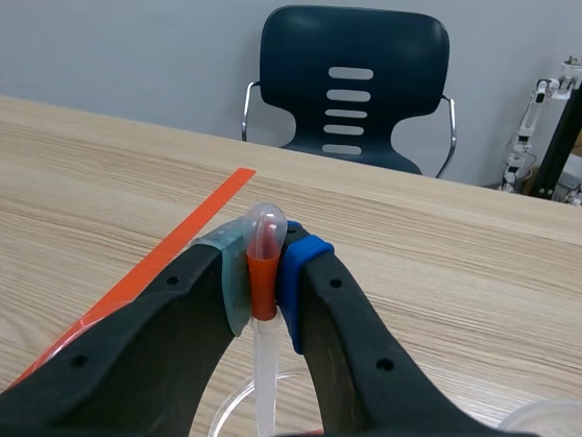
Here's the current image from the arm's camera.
Determine whether the dropper at pixel column 264, row 359 or the surface at column 222, row 178 is closer to the camera.
dropper at pixel column 264, row 359
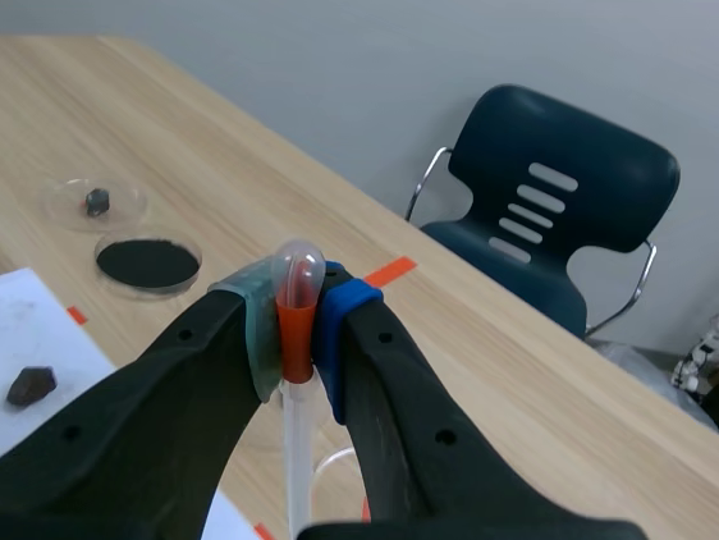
Determine whether the surface at column 275, row 475 or the surface at column 195, row 101 is closer to the camera.
surface at column 275, row 475
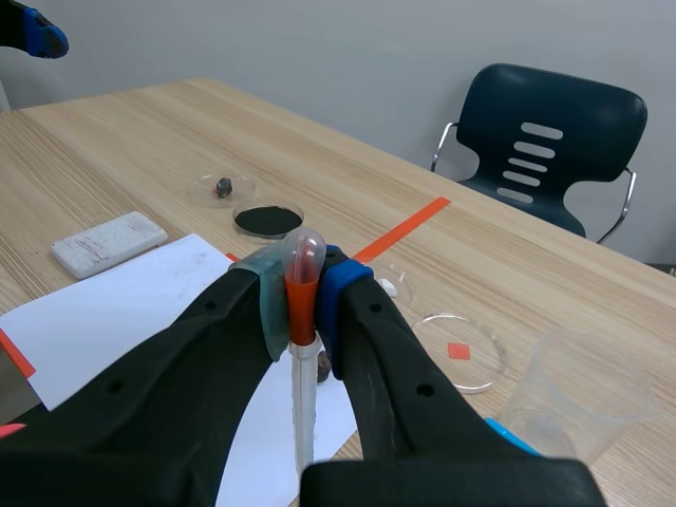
Determine whether the pipette at pixel column 303, row 370 or the surface at column 628, row 439 is closer to the camera.
pipette at pixel column 303, row 370
